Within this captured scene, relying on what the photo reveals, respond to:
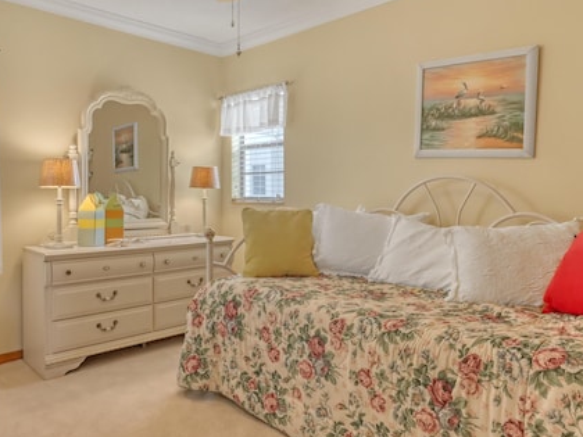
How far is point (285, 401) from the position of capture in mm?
2186

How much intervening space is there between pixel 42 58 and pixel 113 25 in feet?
2.03

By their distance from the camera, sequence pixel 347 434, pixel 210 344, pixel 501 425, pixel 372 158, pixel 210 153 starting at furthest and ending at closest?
pixel 210 153
pixel 372 158
pixel 210 344
pixel 347 434
pixel 501 425

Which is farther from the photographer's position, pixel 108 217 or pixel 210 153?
pixel 210 153

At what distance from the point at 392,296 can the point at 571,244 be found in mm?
831

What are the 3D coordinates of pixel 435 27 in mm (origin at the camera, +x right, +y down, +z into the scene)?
(886, -1187, 2815)

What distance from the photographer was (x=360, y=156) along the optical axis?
10.6 ft

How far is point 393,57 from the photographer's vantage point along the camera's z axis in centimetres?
301

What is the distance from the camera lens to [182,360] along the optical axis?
2595 mm

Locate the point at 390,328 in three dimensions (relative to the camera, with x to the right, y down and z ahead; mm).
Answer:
(386, 426, 1834)

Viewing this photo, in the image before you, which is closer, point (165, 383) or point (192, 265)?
point (165, 383)

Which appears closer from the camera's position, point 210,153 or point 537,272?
point 537,272

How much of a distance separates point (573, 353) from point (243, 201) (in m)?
3.00

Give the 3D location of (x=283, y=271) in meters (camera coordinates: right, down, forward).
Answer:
(-0.05, 0.30, 2.66)

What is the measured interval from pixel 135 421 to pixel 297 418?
823mm

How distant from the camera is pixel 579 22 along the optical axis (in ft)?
7.55

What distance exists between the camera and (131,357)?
318 centimetres

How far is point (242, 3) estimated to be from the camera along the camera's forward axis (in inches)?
125

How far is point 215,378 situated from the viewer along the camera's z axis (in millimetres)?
2527

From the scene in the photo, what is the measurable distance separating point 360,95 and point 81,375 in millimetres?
2591

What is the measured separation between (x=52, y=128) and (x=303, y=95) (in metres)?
1.86

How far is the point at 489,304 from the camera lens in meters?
2.10

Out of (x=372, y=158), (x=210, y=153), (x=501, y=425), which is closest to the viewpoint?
(x=501, y=425)
